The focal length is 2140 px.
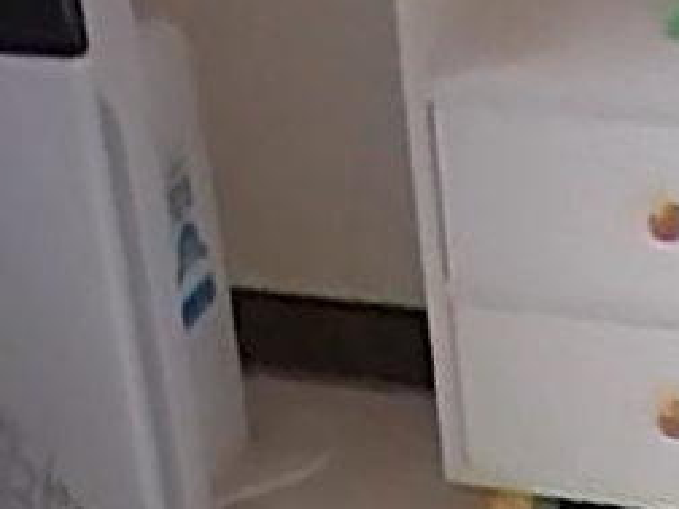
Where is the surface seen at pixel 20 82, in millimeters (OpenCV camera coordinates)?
(-181, -98, 1221)

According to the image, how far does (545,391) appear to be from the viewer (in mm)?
1308

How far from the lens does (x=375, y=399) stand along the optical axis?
1.541 meters

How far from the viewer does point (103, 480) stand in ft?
4.600

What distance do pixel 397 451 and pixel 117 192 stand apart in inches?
12.77

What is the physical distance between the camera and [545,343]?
1285 millimetres

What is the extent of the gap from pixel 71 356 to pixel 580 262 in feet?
1.093

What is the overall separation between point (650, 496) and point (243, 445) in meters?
0.385

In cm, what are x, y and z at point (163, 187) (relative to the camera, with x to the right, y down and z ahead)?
(-11.0, -4.2, 133.8)

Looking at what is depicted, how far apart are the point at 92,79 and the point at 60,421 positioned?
245mm

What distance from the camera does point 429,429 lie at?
4.942 feet

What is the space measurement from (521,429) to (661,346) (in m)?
0.129

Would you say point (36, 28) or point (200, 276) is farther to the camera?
point (200, 276)

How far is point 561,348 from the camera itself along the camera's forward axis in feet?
4.202

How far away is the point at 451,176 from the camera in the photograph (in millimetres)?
1248

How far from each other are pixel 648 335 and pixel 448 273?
0.131 meters

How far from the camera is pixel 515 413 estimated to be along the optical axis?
133.5 cm

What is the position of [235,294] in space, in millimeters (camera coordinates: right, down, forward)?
(-78, 31, 1627)

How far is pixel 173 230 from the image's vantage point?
4.463 feet

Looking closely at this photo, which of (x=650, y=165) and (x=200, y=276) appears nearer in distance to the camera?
(x=650, y=165)
